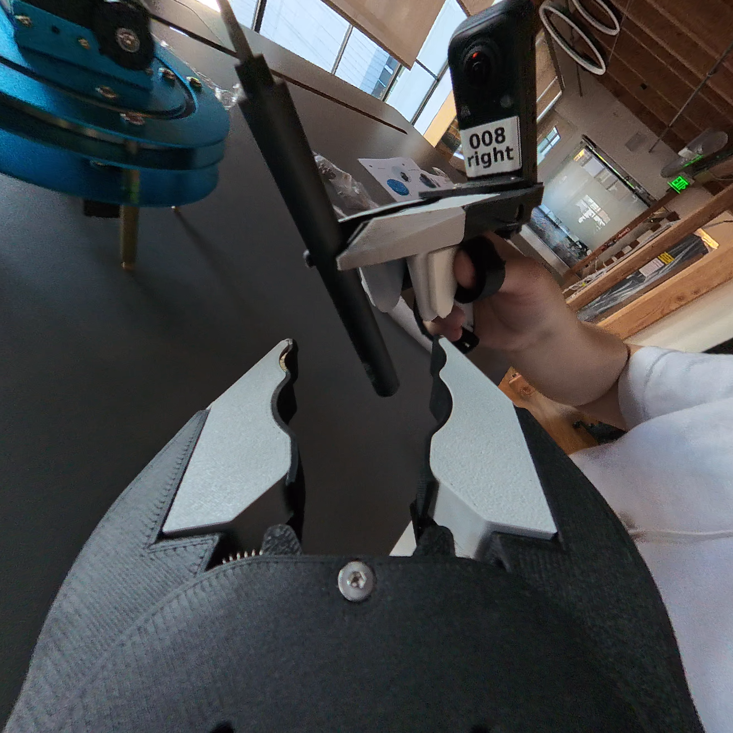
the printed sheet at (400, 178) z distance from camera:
533 mm
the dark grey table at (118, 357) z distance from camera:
141 mm
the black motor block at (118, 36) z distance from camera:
115 mm
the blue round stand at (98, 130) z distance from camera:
108 mm
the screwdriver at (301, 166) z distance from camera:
109 mm
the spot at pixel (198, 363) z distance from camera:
160 mm
